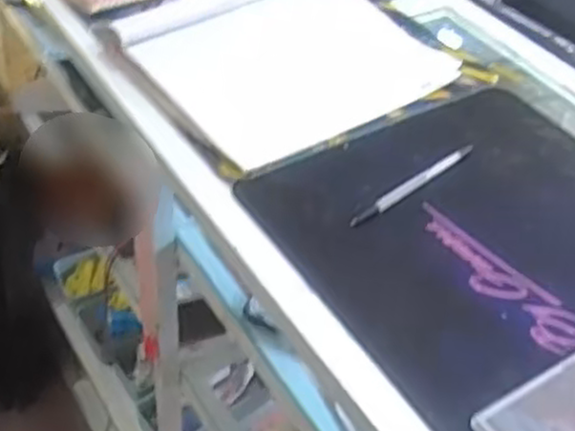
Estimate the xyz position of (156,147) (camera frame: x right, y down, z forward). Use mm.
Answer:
(-107, -55, 609)

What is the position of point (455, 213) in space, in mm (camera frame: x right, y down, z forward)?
(128, -1, 579)

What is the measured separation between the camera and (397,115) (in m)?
0.658

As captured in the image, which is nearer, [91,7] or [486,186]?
[486,186]

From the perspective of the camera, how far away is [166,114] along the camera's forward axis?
640 millimetres

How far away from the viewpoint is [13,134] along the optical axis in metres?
1.171

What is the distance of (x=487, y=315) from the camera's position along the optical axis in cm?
51.0

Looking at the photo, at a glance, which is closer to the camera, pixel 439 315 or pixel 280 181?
pixel 439 315

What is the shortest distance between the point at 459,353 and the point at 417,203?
0.449 feet

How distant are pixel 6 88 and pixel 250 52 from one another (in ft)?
2.962

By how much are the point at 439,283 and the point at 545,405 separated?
109 mm

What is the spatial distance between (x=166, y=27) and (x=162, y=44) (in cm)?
2.6

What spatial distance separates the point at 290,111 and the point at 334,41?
104 mm

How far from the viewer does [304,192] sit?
583 millimetres

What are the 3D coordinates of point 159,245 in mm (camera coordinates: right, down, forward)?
(-138, 32, 806)

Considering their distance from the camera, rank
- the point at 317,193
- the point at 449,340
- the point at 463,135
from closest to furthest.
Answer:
the point at 449,340, the point at 317,193, the point at 463,135

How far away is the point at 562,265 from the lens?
54.7cm

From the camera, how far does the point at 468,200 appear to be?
59.1 centimetres

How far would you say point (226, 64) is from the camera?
0.692 meters

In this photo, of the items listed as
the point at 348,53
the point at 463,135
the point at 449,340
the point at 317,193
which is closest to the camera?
the point at 449,340

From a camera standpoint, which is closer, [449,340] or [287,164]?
[449,340]

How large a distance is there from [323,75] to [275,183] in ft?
0.525

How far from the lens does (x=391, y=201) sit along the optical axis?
573 mm
